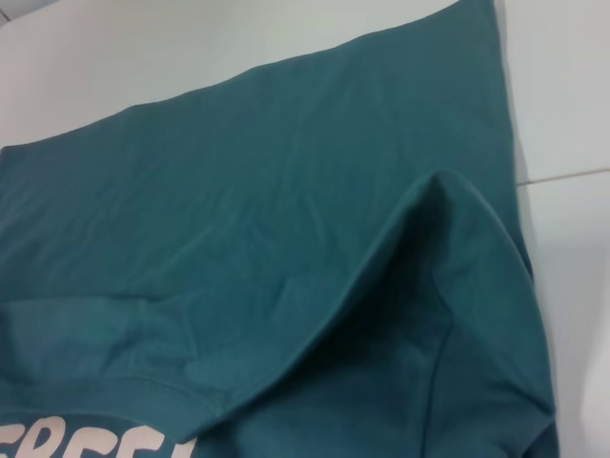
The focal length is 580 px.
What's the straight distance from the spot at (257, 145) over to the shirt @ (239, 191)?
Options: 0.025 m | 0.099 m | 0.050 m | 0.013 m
0.050 m
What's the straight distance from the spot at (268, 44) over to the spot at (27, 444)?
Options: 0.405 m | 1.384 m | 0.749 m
0.405 m
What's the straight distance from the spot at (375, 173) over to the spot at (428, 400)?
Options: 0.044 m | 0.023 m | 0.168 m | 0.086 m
0.168 m
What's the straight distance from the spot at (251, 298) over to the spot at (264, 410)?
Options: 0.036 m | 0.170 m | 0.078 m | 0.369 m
0.078 m
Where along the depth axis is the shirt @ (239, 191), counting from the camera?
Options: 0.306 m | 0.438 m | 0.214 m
0.438 m
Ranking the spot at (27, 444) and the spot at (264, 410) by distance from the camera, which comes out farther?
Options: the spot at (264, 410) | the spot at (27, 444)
the spot at (27, 444)
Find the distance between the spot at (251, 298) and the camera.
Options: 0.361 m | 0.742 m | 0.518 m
0.361 m
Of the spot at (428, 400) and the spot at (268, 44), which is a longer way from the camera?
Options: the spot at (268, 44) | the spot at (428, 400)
the spot at (268, 44)
